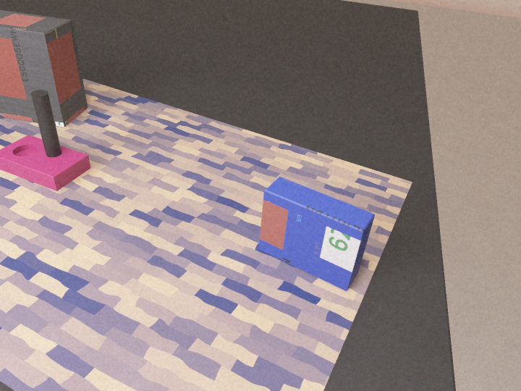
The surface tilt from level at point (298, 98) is 0°.
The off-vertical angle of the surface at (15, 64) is 0°.
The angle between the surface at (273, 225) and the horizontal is 90°.
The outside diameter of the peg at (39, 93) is 0.012 metres.
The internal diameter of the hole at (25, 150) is 0.019 metres.
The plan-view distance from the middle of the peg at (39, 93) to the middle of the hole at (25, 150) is 0.024 metres.
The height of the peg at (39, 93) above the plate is 0.054 metres.
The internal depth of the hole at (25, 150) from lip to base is 0.005 metres.
